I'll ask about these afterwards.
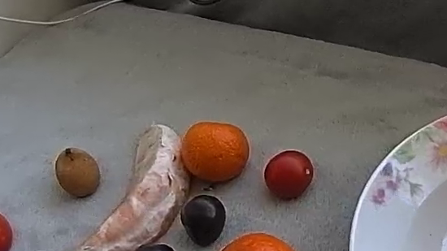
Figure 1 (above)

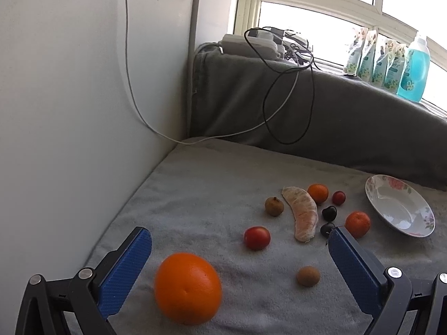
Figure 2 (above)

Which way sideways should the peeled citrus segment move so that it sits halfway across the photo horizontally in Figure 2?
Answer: left
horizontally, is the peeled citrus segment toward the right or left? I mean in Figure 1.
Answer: left
